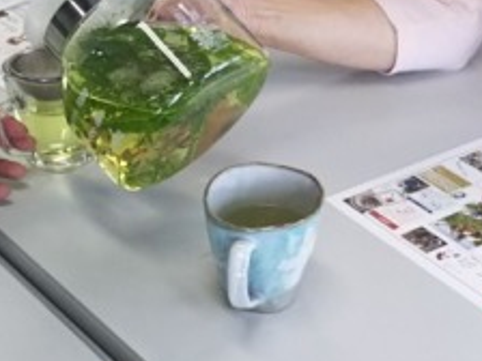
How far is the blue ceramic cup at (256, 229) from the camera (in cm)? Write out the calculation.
Opposite edges: (264, 163), (264, 313)
True size: about 10.7 cm
Size in the image = 313 - 163 = 150 px
Focal length: about 1200 px
Distance = focal length * true size / size in the image = 1200 * 10.7 / 150 = 85.6 cm
